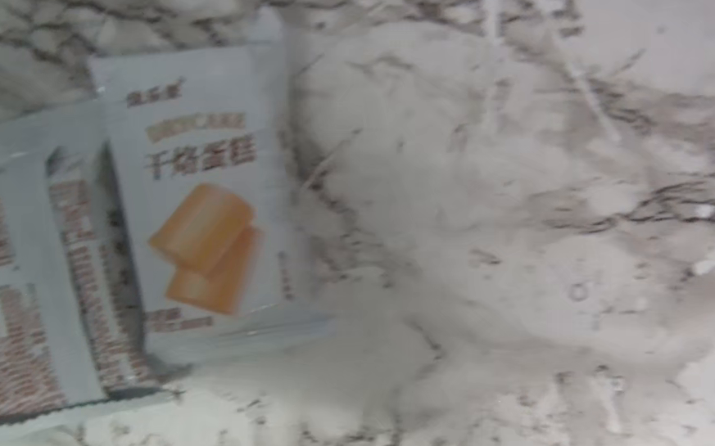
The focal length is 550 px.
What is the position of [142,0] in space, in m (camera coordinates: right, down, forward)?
(-0.058, -0.058, 0.188)

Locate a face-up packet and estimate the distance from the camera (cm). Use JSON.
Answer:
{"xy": [201, 203], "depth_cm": 16.5}

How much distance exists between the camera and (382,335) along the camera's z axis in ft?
0.550

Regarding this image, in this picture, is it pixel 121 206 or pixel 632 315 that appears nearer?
pixel 632 315

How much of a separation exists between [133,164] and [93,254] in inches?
0.99

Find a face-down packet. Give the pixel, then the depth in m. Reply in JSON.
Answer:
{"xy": [15, 289], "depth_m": 0.167}

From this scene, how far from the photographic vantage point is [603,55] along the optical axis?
0.546 ft

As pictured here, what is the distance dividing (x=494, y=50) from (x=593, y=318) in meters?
0.083

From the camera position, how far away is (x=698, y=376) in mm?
151

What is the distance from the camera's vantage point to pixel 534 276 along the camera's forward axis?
162mm

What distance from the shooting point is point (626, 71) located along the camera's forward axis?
0.165m

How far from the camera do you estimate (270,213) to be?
16.0 cm

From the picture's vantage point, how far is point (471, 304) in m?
0.164

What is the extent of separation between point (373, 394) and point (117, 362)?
6.8 centimetres

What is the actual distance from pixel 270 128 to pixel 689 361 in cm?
14.0

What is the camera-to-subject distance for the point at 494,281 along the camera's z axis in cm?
16.4

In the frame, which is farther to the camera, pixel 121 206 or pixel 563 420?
pixel 121 206

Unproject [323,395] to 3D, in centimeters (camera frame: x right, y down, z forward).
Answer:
(-1.0, 5.0, 16.8)
